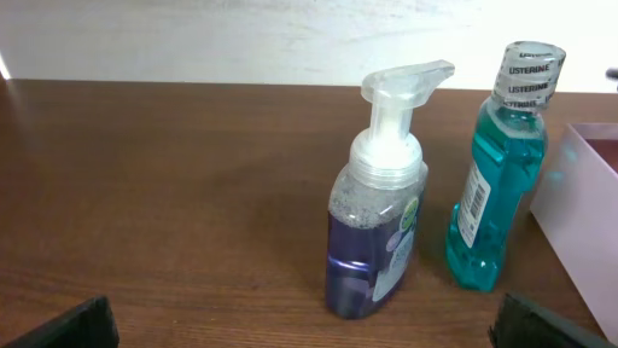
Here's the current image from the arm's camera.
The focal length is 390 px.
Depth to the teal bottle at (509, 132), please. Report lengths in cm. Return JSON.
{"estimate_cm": 23.3}
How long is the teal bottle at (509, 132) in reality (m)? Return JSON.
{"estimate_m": 0.172}
